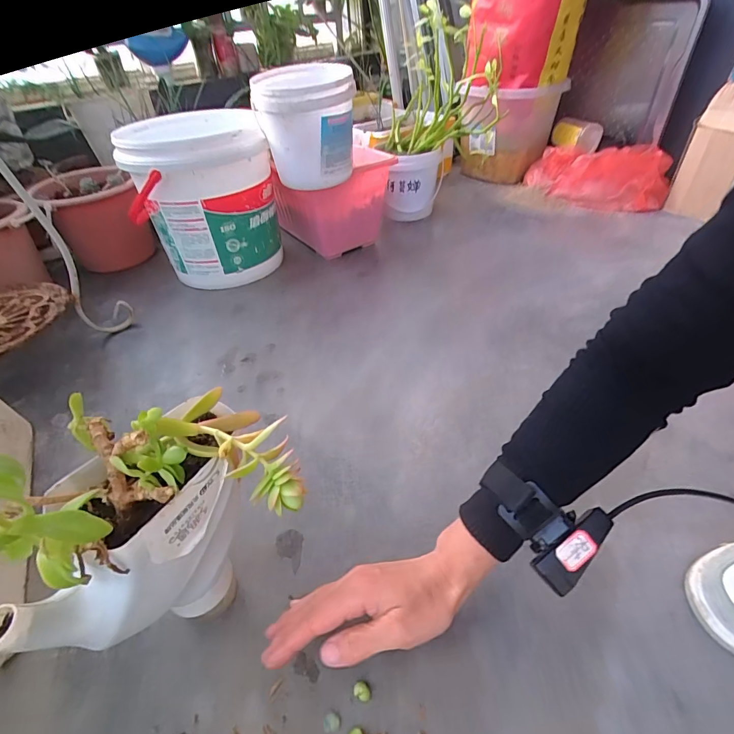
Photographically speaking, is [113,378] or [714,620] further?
[113,378]

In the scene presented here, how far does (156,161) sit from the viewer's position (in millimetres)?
608

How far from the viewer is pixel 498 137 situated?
1061mm

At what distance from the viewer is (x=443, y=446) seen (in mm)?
484

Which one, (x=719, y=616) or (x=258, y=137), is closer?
(x=719, y=616)

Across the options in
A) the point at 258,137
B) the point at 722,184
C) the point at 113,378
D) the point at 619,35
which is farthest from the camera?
the point at 619,35

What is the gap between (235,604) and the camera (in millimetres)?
367

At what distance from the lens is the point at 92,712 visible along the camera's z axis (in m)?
0.316

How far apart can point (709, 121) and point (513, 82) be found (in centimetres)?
43.9

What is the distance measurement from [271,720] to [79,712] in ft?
0.505

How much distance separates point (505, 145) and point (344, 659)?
118.4cm

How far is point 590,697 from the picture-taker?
0.992 feet

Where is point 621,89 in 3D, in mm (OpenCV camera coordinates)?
(648, -706, 1036)

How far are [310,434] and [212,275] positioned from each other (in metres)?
0.418

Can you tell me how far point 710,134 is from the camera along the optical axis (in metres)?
0.809

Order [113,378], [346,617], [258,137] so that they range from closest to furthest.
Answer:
[346,617]
[113,378]
[258,137]

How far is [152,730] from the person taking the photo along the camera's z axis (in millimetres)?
306

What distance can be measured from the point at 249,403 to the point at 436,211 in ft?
2.370

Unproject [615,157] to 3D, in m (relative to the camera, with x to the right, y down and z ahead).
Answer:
(0.564, -0.474, 0.922)

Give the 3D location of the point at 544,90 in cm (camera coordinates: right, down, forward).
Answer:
(43.8, -68.4, 100.7)

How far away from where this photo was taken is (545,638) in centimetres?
32.9

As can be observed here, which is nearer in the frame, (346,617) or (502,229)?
(346,617)

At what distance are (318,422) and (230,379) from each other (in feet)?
0.522
